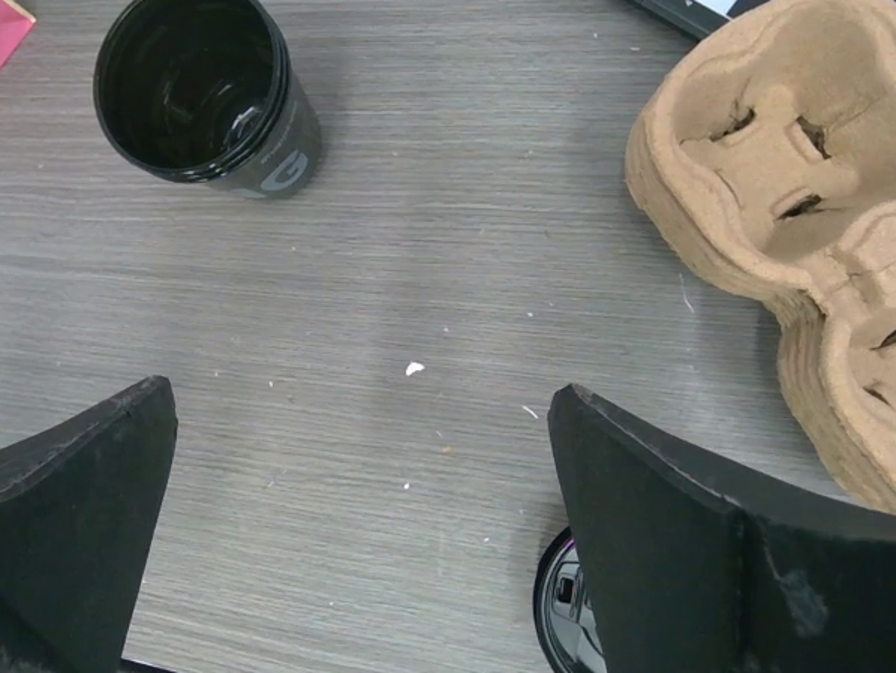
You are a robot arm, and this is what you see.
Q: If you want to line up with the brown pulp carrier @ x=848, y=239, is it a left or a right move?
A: Pretty sure it's right.
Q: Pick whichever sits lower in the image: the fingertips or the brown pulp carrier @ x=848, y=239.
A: In the image, the fingertips appear lower than the brown pulp carrier @ x=848, y=239.
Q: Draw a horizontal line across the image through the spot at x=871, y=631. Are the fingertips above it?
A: Yes.
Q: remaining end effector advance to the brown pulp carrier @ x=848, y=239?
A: Around 94 millimetres forward.
